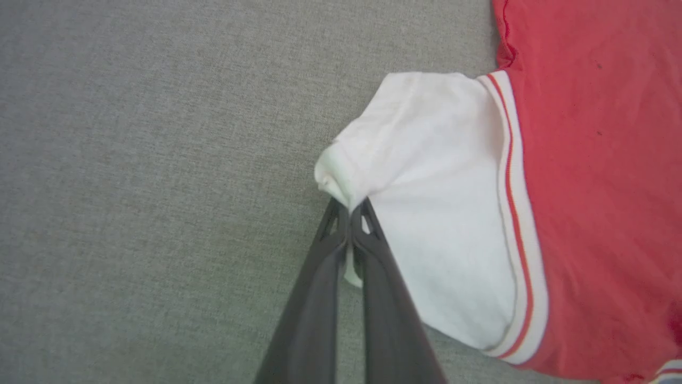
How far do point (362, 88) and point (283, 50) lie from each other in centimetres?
5.5

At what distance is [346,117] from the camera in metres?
0.154

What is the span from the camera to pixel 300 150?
0.146 m

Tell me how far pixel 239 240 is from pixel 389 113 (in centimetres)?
10.5

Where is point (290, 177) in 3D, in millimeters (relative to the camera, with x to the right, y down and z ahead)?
(-25, -3, 141)

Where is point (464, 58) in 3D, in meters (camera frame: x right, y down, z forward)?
(0.086, -0.084, 0.178)

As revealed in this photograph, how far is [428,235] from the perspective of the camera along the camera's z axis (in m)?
0.128

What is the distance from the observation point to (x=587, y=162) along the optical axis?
16.4 centimetres

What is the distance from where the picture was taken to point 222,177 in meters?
0.137

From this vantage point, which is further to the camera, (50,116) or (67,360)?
(50,116)

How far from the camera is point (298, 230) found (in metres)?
0.134

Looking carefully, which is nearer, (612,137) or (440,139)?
(440,139)

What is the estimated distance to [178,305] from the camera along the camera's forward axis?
0.121 meters

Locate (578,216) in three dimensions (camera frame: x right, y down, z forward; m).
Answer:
(0.143, 0.021, 0.151)

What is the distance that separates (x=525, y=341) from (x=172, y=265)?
0.179 meters

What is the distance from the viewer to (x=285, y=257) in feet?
0.430

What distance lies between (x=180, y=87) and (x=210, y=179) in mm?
60

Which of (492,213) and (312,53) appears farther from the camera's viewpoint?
(312,53)

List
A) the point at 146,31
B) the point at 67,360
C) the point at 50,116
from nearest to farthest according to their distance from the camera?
the point at 67,360 → the point at 50,116 → the point at 146,31

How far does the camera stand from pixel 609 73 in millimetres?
191

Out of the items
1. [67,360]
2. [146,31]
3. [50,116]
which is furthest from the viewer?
[146,31]

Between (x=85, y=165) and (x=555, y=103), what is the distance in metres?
0.288

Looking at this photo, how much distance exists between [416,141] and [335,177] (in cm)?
5.5
